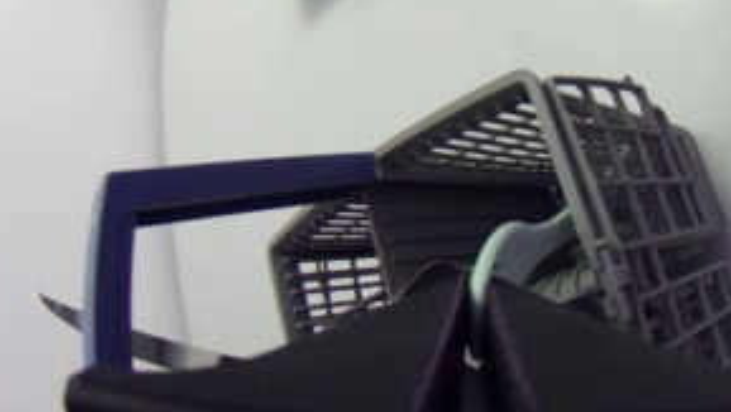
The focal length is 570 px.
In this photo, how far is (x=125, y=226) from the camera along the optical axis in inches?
5.08

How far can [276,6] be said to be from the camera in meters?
0.490

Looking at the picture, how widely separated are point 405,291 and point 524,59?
6.24 inches

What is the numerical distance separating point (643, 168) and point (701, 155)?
77 millimetres

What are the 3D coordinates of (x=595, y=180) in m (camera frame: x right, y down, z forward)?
(0.056, -0.006, 0.132)

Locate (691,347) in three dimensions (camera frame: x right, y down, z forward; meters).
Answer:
(0.083, 0.040, 0.130)

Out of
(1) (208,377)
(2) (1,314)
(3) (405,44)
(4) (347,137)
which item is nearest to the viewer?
(1) (208,377)

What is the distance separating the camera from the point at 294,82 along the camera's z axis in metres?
0.461

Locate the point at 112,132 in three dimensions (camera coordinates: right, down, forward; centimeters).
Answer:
(-34.3, -8.8, 71.5)

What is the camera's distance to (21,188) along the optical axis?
616 millimetres

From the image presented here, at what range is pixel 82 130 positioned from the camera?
68.7cm

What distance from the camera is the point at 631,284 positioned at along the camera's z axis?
0.398 ft

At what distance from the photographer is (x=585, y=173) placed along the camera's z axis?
0.131m

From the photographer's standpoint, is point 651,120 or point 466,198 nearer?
point 651,120

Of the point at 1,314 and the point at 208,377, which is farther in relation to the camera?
the point at 1,314

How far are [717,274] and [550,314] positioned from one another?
0.123 metres

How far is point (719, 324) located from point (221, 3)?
58.3cm

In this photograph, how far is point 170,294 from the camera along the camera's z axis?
69.3 centimetres

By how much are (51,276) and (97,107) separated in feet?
0.772

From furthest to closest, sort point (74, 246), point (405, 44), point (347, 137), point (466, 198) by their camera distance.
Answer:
point (74, 246) > point (347, 137) > point (405, 44) > point (466, 198)

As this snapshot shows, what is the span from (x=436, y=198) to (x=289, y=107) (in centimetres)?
28.9

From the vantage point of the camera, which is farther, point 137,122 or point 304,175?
point 137,122

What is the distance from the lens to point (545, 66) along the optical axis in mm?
269
